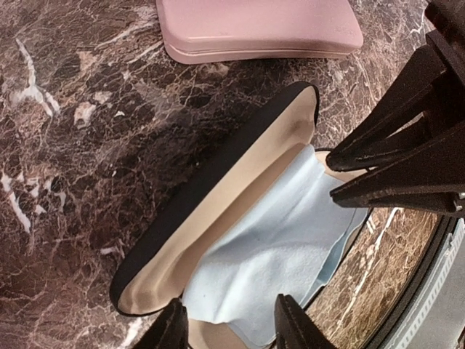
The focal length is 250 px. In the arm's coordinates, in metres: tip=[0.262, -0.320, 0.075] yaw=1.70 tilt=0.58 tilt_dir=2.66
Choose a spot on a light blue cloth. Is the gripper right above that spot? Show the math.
Light blue cloth: pixel (285, 247)
Spot straight below the gripper: (209, 279)
Gap right in the image ≈ 0.038 m
Gap up in the image ≈ 0.017 m
Image right, in the arm's axes = (cos(yaw), sin(yaw)) = (cos(1.70), sin(1.70)) = (-0.129, 0.992)
Image up, in the arm's axes = (-sin(yaw), cos(yaw)) = (-0.992, -0.129)
Move = gap right · image right + gap up · image up = 0.038 · (-0.129, 0.992) + 0.017 · (-0.992, -0.129) = (-0.022, 0.036) m
Goal = tip + move = (0.262, -0.320) + (-0.022, 0.036) = (0.240, -0.284) m
Length of the move = √((-0.022)² + 0.036²) = 0.042 m
Lined up (within 0.02 m)? 0.042 ≥ 0.02, so no
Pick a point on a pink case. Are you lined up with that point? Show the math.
Pink case: pixel (204, 30)
Spot straight below the gripper: (209, 279)
Gap right in the image ≈ -0.003 m
Gap up in the image ≈ 0.137 m
Image right, in the arm's axes = (cos(yaw), sin(yaw)) = (cos(1.70), sin(1.70)) = (-0.129, 0.992)
Image up, in the arm's axes = (-sin(yaw), cos(yaw)) = (-0.992, -0.129)
Move = gap right · image right + gap up · image up = -0.003 · (-0.129, 0.992) + 0.137 · (-0.992, -0.129) = (-0.136, -0.021) m
Goal = tip + move = (0.262, -0.320) + (-0.136, -0.021) = (0.126, -0.341) m
Length of the move = √((-0.136)² + (-0.021)²) = 0.138 m
Lined up (within 0.02 m)? 0.138 ≥ 0.02, so no
